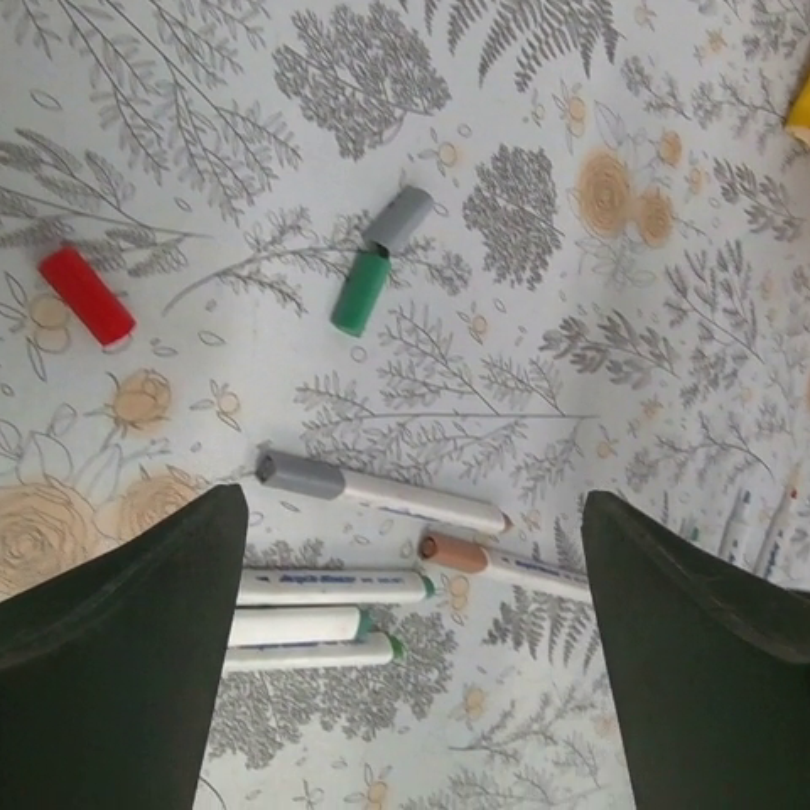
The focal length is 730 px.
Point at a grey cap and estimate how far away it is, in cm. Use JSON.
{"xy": [399, 218], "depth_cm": 27.7}
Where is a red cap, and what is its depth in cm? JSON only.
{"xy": [86, 296], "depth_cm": 21.8}
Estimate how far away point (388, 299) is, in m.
0.29
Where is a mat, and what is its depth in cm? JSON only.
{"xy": [655, 102], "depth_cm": 36.8}
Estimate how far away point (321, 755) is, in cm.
29.7
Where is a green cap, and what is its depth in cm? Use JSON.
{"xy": [361, 292], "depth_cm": 27.2}
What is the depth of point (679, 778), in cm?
9.5
